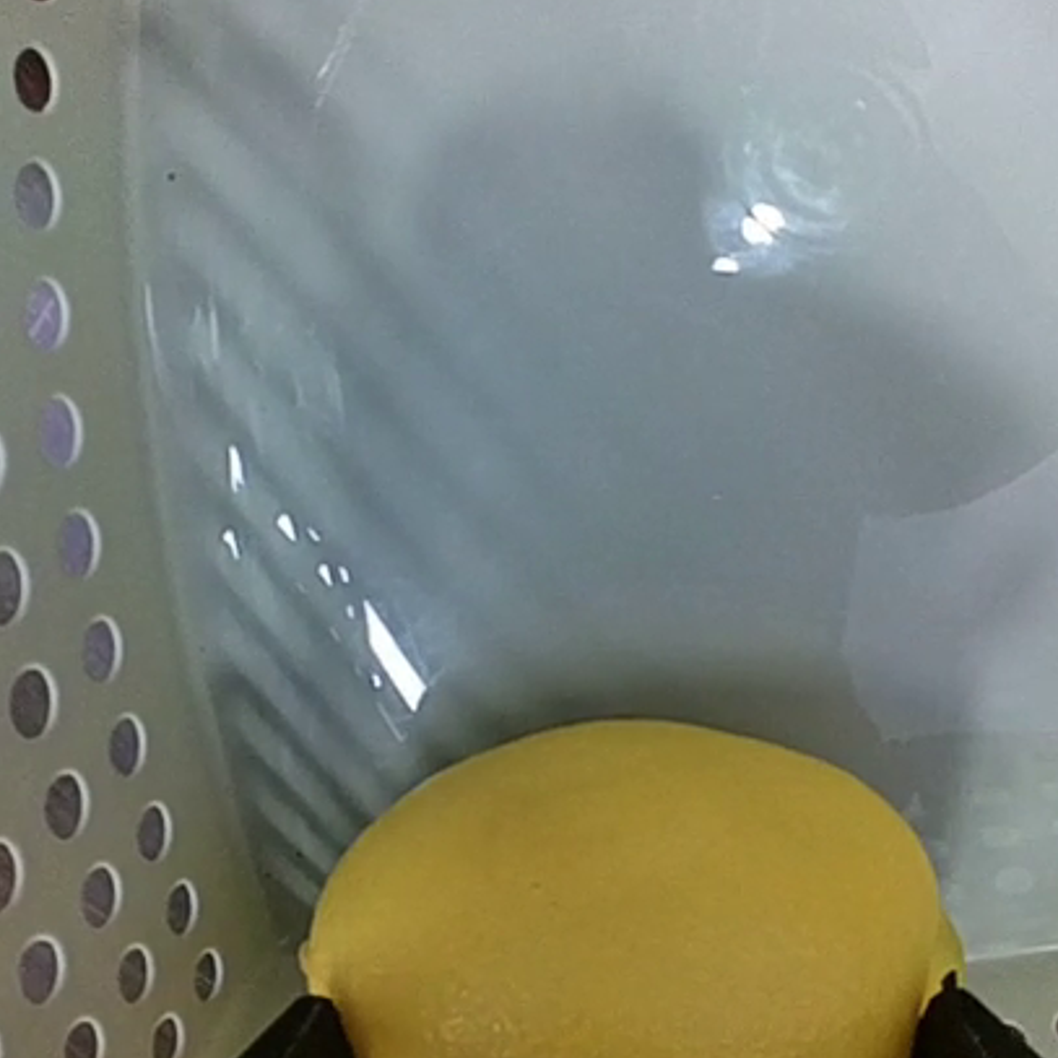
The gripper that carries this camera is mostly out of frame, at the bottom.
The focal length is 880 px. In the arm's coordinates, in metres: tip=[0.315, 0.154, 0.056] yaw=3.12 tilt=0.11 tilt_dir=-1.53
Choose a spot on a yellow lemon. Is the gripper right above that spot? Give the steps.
Yellow lemon: at (632, 960)
Spot straight below the gripper: (646, 1048)
Offset right in the picture: about -0.001 m
Offset up in the picture: about 0.017 m
Picture right, in the arm's axes = (cos(yaw), sin(yaw)) = (cos(3.12), sin(3.12)) = (-1.000, 0.022)
Picture up, in the arm's axes = (-sin(yaw), cos(yaw)) = (-0.022, -1.000)
Move = offset right * picture right + offset up * picture up = -0.001 * (-1.000, 0.022) + 0.017 * (-0.022, -1.000) = (0.001, -0.017) m
Target = tip + move = (0.315, 0.154) + (0.001, -0.017) = (0.316, 0.137) m
Length of the move = sqrt(0.001^2 + (-0.017)^2) = 0.017 m
Lined up (within 0.02 m)? 0.017 < 0.02, so yes
